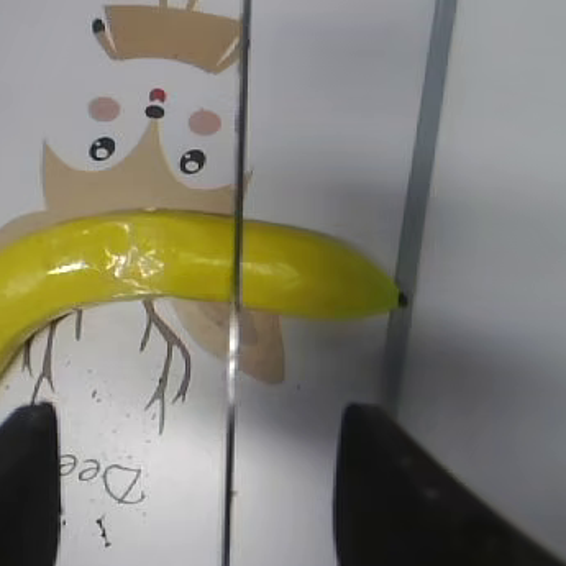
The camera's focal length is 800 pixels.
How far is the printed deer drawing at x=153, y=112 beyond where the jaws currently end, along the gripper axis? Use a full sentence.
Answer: Depth-wise, along the approach, the printed deer drawing at x=153, y=112 lies in front of the fingers by 221 millimetres.
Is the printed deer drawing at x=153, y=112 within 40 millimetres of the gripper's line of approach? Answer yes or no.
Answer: yes
